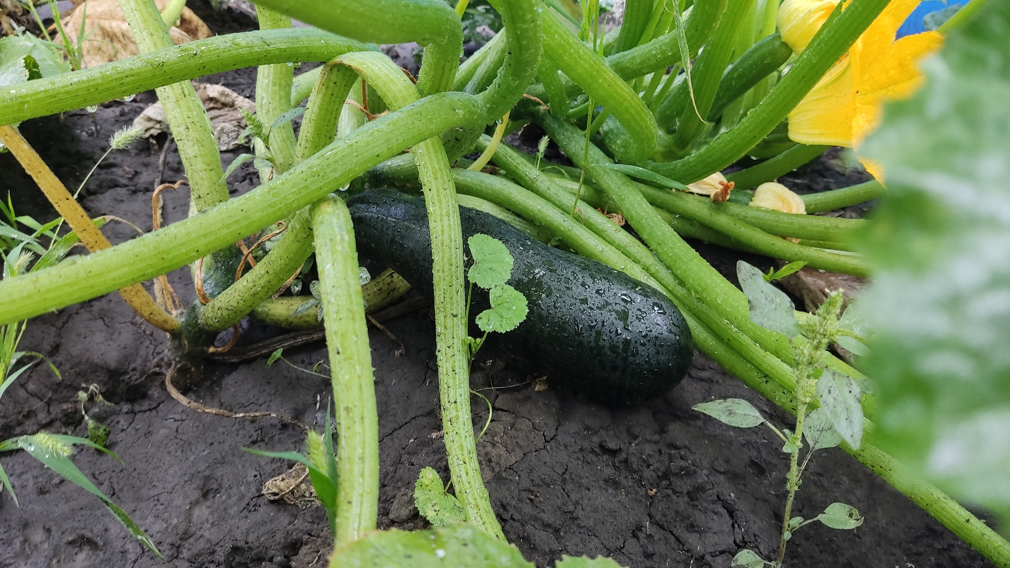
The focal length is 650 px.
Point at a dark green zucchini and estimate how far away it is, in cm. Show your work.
Position in the image: (559, 296)
Endpoints: (347, 202), (684, 372)
Apparent size = √((684 − 347)² + (372 − 202)²) = 377 px
True size ≈ 23.7 cm
Distance from the camera = focal length × true size / apparent size = 650 × 23.7 / 377 = 40.9 cm
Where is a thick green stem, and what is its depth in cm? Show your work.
Position in the image: (445, 294)
Endpoints: (384, 55), (489, 533)
Apparent size = √((489 − 384)² + (533 − 55)²) = 489 px
True size ≈ 25.3 cm
Distance from the camera = focal length × true size / apparent size = 650 × 25.3 / 489 = 33.6 cm
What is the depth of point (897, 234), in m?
0.136
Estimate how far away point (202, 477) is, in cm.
39.6
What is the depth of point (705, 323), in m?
0.433
